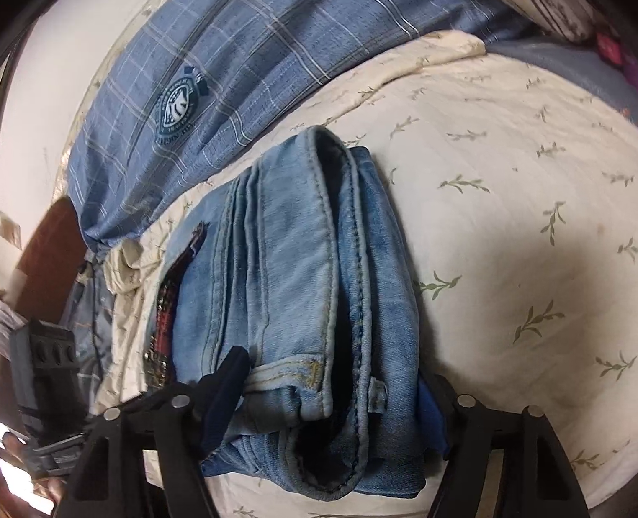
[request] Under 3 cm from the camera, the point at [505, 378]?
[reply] no
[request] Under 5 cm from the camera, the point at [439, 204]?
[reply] no
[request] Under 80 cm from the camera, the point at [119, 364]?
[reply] yes
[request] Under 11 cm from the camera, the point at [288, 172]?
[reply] no
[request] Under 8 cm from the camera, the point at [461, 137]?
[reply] no
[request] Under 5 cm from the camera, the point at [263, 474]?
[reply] no
